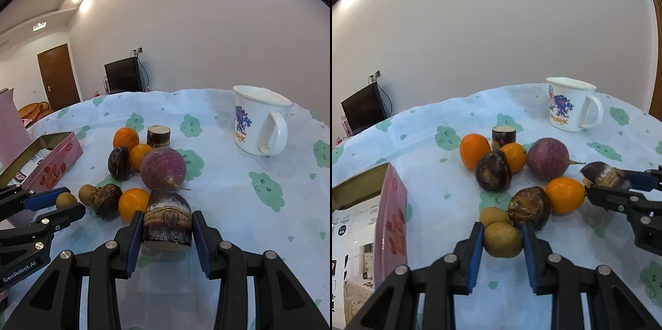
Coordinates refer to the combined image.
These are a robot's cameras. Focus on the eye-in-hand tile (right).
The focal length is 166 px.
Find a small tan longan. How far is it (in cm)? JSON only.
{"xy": [503, 239], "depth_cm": 10.2}
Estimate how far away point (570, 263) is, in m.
0.072
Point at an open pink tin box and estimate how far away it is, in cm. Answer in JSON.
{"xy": [391, 224], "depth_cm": 12.6}
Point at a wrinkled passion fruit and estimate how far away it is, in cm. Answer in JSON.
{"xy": [529, 207], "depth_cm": 13.4}
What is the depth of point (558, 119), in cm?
28.8
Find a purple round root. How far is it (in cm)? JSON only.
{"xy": [547, 159], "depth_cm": 16.7}
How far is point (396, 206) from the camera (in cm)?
15.0
